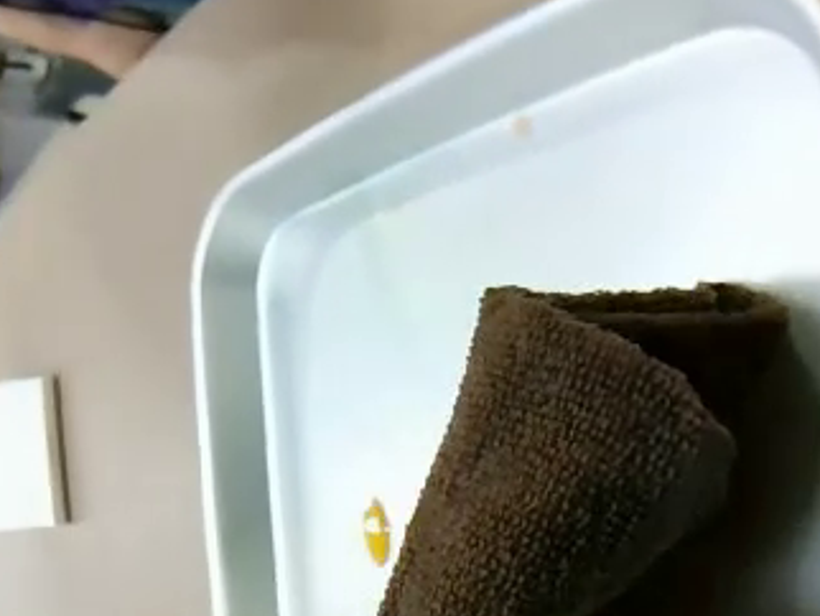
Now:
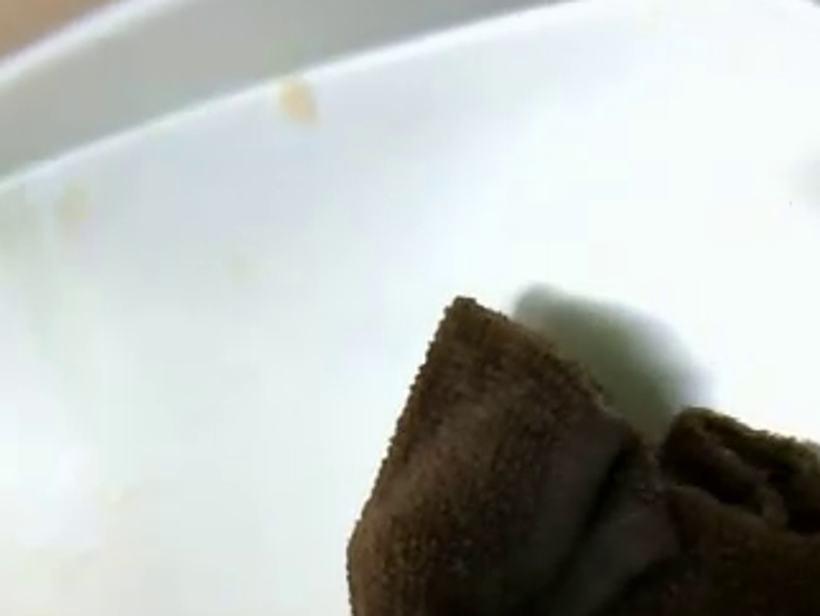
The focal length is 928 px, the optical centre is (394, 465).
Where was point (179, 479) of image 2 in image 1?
[459, 368]
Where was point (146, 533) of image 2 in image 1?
[438, 407]
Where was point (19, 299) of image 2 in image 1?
[365, 263]
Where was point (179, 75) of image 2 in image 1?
[455, 114]
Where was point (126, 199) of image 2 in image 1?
[431, 194]
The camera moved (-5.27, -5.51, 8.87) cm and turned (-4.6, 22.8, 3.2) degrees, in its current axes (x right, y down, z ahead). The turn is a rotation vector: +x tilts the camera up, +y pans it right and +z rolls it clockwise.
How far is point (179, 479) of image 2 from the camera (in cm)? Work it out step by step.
In image 1: (459, 368)
Lens distortion: small
With the camera's turn undone = (459, 368) rotated by (4.6, -22.8, -3.2) degrees = (68, 291)
Disparity in y = 291 - 479 = -188 px
Pixels from centre = 291 - 465 = -174 px
Depth = (focal length * move down - pixels from centre * move ahead) / disparity = (928 * (-5.51) - (-174) * 8.87) / (-188) = (-5113.28 - (-1543.38)) / (-188) = -3569.9 / (-188) = 19.0 cm
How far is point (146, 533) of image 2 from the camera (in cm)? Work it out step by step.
In image 1: (438, 407)
Lens distortion: small
With the camera's turn undone = (438, 407) rotated by (4.6, -22.8, -3.2) degrees = (47, 333)
Disparity in y = 333 - 533 = -200 px
Pixels from centre = 333 - 465 = -132 px
Depth = (focal length * move down - pixels from centre * move ahead) / disparity = (928 * (-5.51) - (-132) * 8.87) / (-200) = (-5113.28 - (-1170.84)) / (-200) = -3942.44 / (-200) = 19.7 cm
